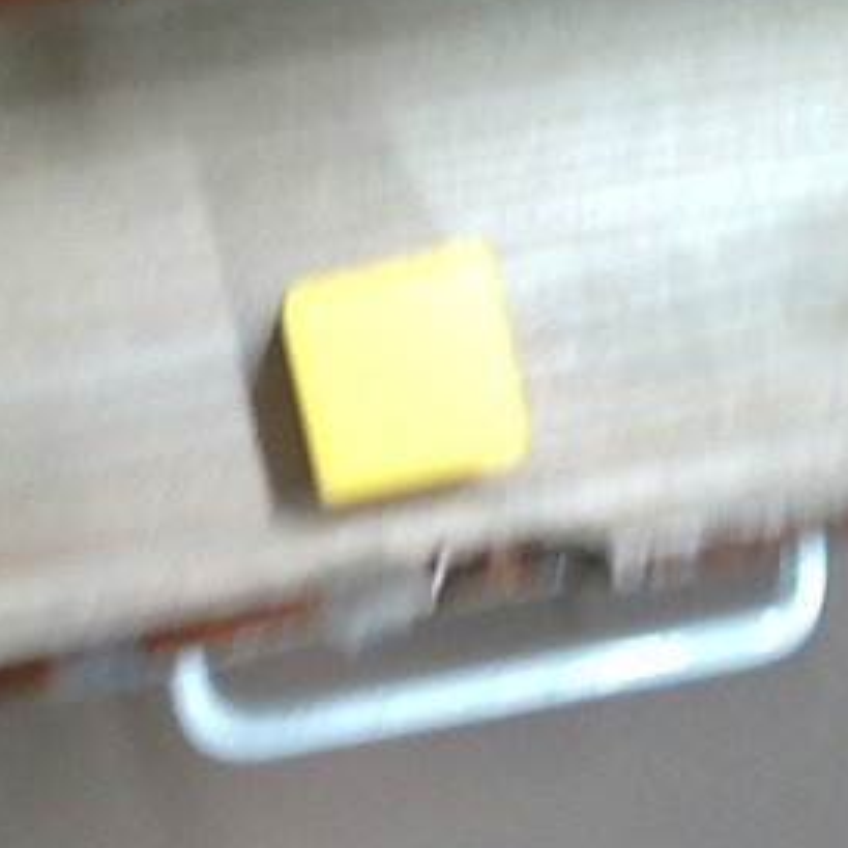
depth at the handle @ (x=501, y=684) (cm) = 34.3
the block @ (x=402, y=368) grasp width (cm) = 5.1
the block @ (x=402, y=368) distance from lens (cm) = 27.7
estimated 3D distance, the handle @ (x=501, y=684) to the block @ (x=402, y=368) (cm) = 11.1
